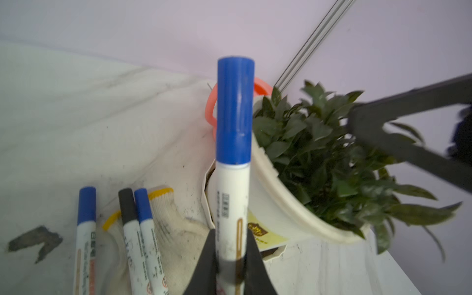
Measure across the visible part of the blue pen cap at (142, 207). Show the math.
Real size ~ 3.3 cm
Edges: (139, 189), (145, 219)
Apparent size = sqrt((145 - 139)**2 + (219 - 189)**2) = 31 px
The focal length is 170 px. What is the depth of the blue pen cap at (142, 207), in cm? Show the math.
Distance from the camera = focal length * real size / apparent size = 170 * 3.3 / 31 = 18.1 cm
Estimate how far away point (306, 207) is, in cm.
14.0
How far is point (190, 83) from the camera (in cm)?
39.8
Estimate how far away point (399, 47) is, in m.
0.402
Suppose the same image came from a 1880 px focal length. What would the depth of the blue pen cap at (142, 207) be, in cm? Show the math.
Distance from the camera = focal length * real size / apparent size = 1880 * 3.3 / 31 = 200.1 cm
